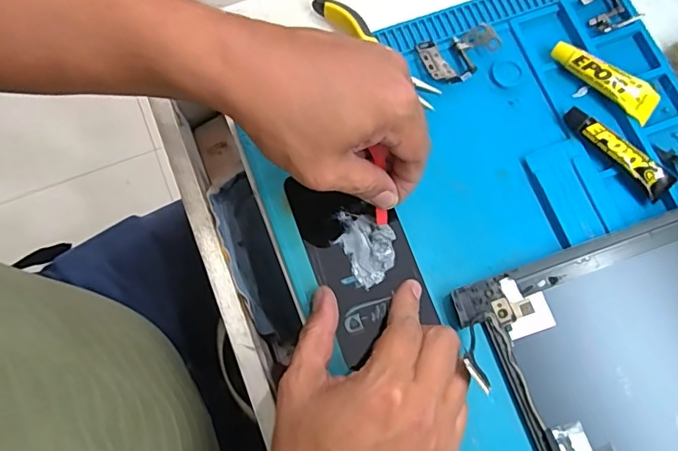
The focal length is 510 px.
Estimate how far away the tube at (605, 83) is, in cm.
37.7
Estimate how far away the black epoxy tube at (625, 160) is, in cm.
36.3
